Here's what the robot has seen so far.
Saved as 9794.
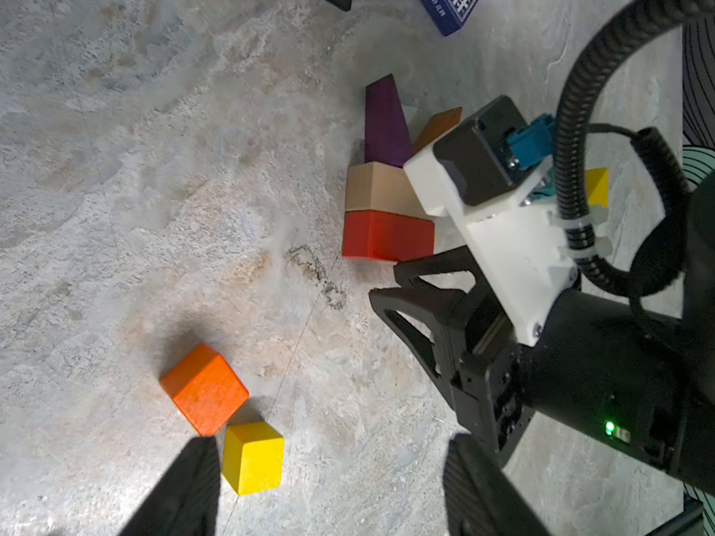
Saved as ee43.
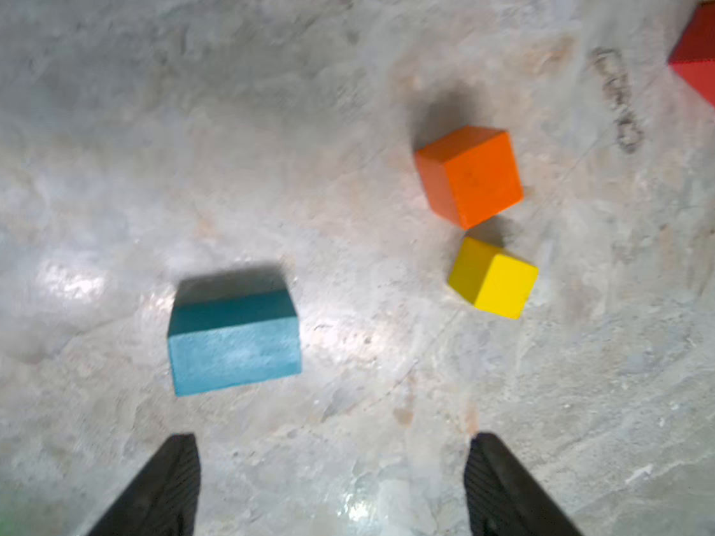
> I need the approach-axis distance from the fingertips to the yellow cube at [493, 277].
Roughly 9.1 centimetres
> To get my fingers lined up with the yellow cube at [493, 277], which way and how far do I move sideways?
7.1 centimetres right
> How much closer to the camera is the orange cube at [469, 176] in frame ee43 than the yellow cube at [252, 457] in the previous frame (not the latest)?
6.0 centimetres
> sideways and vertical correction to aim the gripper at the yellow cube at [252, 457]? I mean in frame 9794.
4.0 centimetres left and 12.3 centimetres down
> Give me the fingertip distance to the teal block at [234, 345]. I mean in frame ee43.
Roughly 7.9 centimetres
